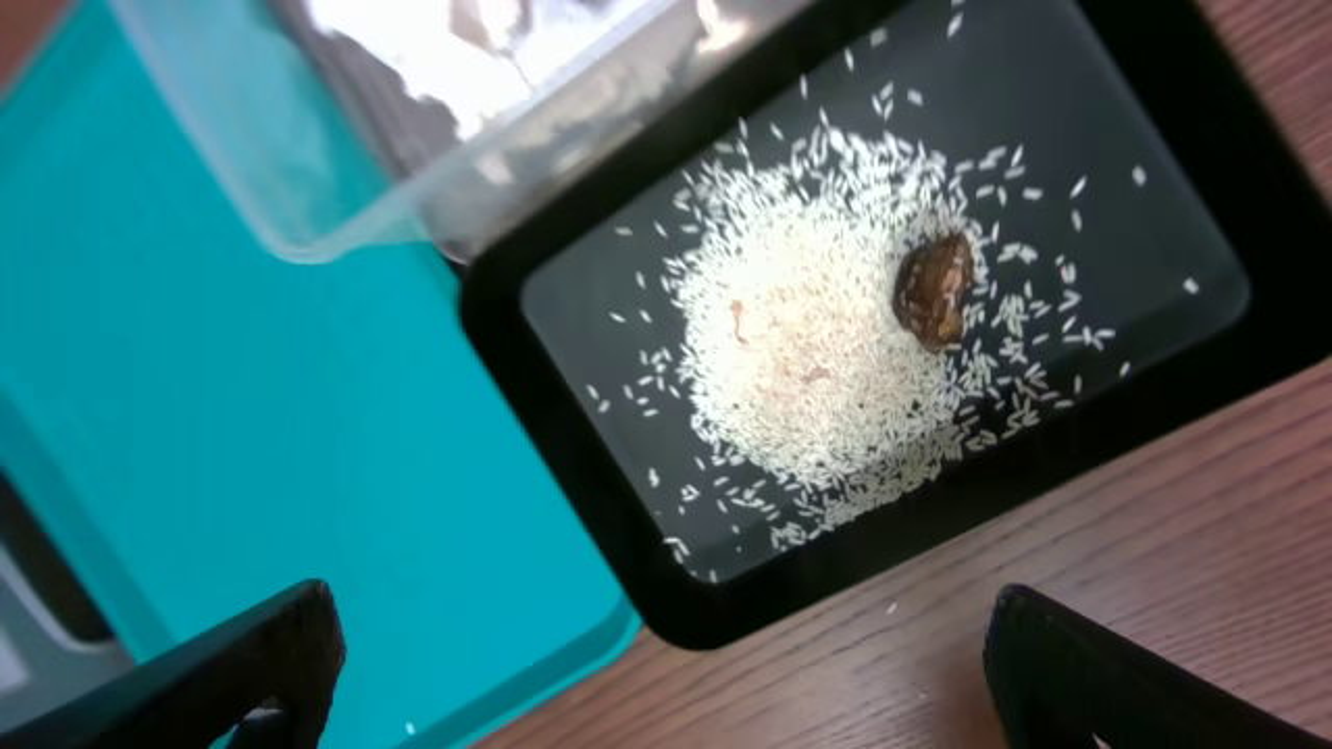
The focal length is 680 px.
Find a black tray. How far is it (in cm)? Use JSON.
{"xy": [1218, 342], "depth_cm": 24.3}
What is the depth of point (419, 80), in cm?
28.1
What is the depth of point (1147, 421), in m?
0.235
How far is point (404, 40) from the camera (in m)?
0.281
